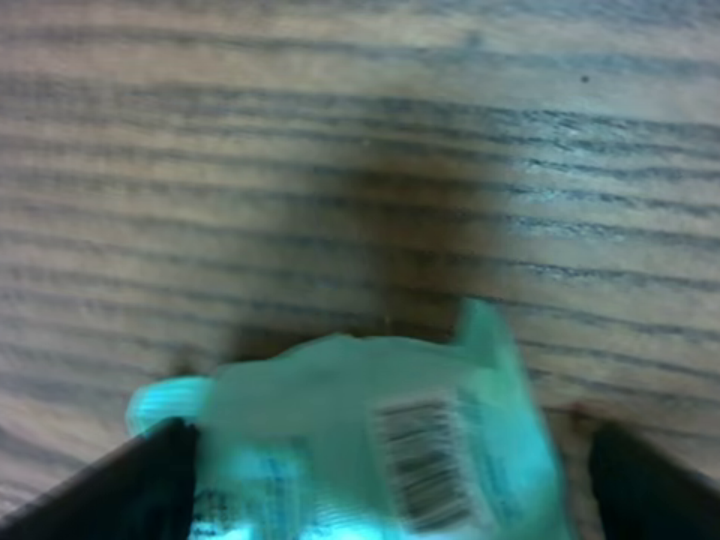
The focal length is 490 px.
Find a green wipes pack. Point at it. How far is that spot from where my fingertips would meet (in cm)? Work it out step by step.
Where the fingertips would meet: pixel (404, 446), depth ≈ 9.5 cm
Green wipes pack: pixel (374, 441), depth ≈ 8.4 cm
Ahead = object depth - fingertip depth = 8.4 - 9.5 = -1.1 cm
Right of the fingertips ≈ -0.5 cm
Down from the fingertips ≈ -0.5 cm
Straight-line distance = √(ahead² + right² + down²) = √((-1.1)² + (-0.5)² + (-0.5)²) = 1.3 cm
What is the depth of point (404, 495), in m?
0.081
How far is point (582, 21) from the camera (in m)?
0.096
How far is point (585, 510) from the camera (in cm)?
10.7
